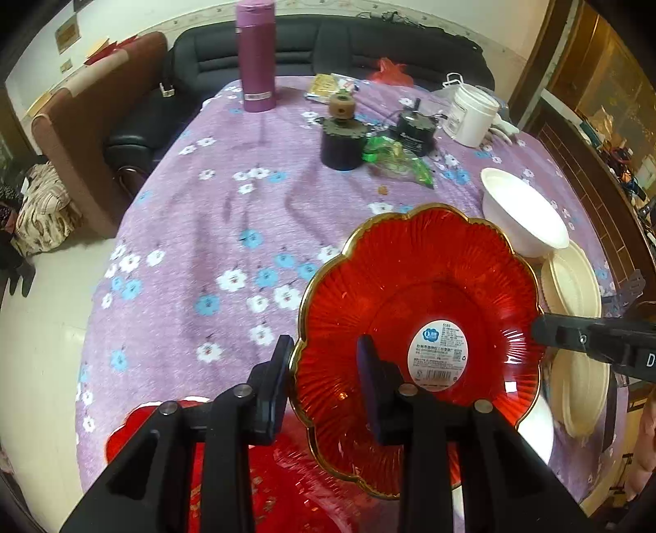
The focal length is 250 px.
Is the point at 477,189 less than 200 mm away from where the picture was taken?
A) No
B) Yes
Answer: A
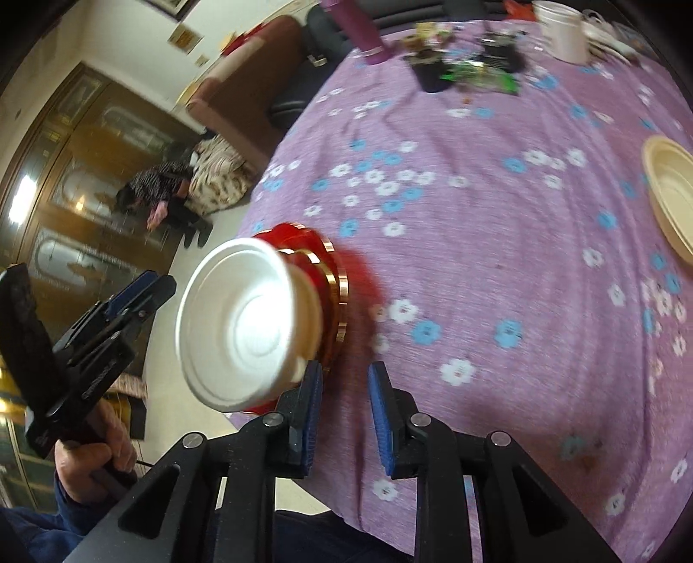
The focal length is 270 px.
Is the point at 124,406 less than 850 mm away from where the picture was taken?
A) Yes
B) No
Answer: B
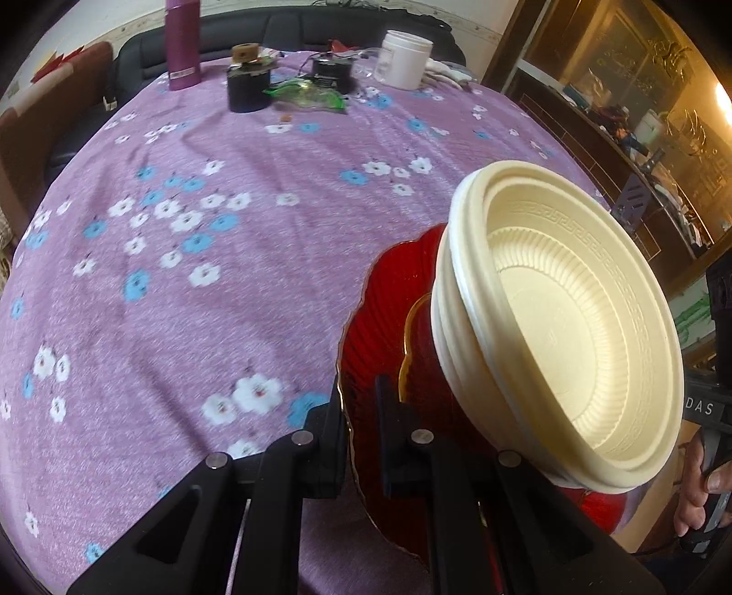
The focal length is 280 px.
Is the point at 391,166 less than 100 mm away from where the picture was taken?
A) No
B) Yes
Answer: A
